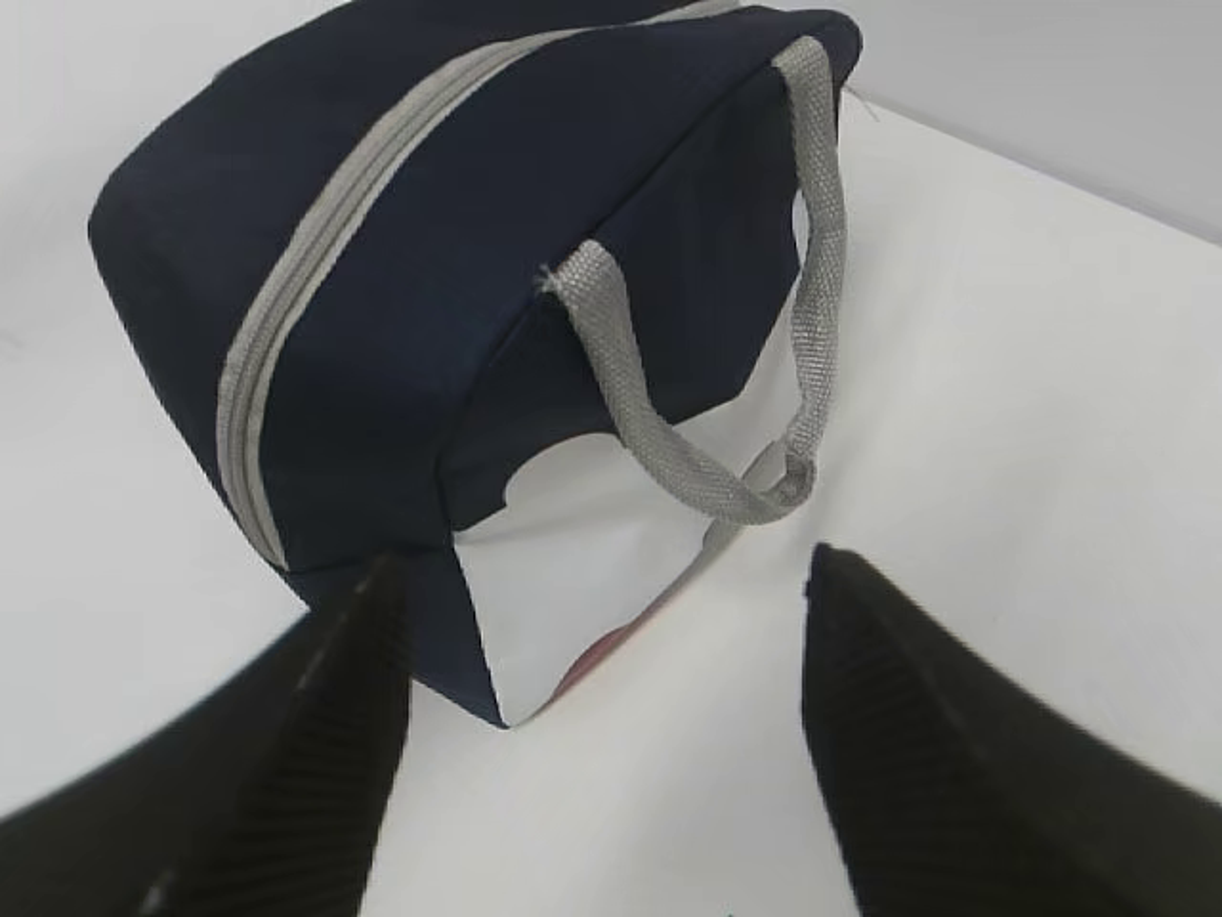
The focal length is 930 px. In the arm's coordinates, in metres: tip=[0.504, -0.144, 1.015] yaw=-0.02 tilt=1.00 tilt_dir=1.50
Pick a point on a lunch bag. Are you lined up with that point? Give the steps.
Lunch bag: pixel (451, 272)
Where the gripper would land, going straight down: (540, 884)
Error right in the picture ~ -0.030 m
Error up in the picture ~ 0.106 m
Picture right, in the arm's axes = (cos(yaw), sin(yaw)) = (cos(-0.02), sin(-0.02)) = (1.000, -0.020)
Picture up, in the arm's axes = (-sin(yaw), cos(yaw)) = (0.020, 1.000)
Move = error right * picture right + error up * picture up = -0.030 * (1.000, -0.020) + 0.106 * (0.020, 1.000) = (-0.028, 0.107) m
Target = tip + move = (0.504, -0.144) + (-0.028, 0.107) = (0.476, -0.037) m
Length of the move = sqrt((-0.028)**2 + 0.107**2) = 0.111 m
Lined up (within 0.02 m)? 0.111 >= 0.02, so no
